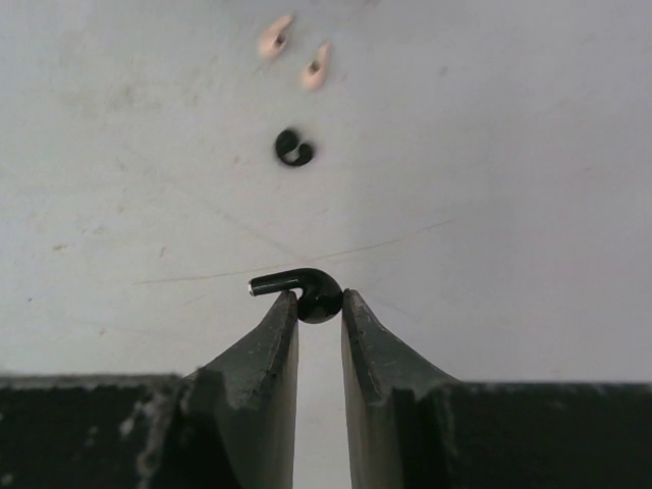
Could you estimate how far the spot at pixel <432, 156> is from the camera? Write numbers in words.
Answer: thirty-three centimetres
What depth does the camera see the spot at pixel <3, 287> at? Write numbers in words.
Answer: twenty-five centimetres
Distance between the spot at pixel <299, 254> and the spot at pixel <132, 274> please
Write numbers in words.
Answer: eleven centimetres
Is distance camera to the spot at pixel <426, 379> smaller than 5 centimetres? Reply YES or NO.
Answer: NO
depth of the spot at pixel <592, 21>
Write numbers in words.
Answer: thirty-five centimetres
